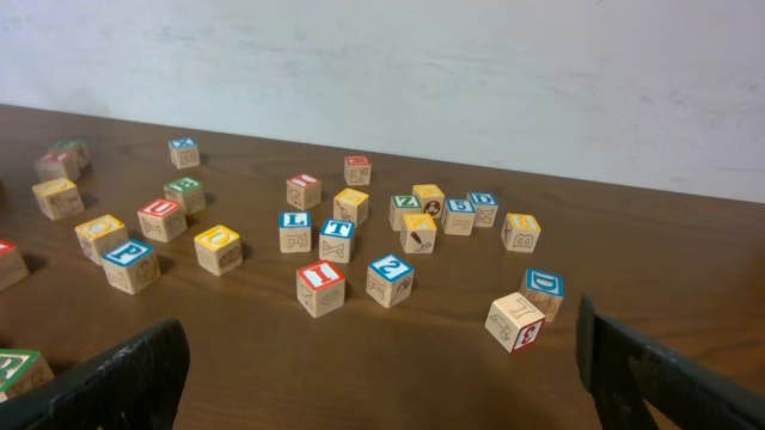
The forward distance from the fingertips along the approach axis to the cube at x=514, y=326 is 0.161 m.
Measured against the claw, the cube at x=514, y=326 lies right.
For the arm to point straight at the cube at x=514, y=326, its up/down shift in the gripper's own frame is 0.129 m down.
